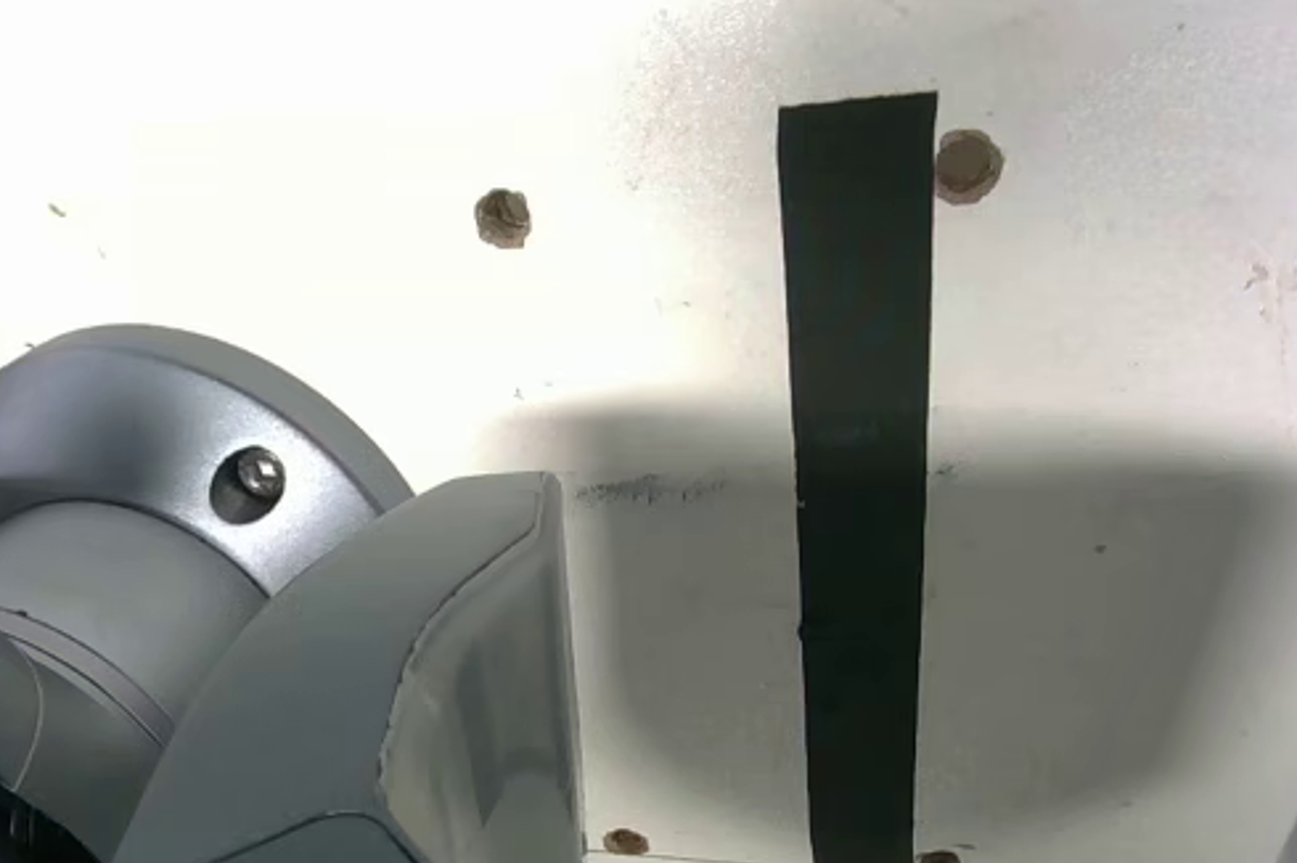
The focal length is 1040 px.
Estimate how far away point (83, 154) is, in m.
0.165
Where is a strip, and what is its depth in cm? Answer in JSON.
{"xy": [866, 472], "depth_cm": 16.3}
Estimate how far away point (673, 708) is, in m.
0.201
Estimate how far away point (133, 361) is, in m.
0.172
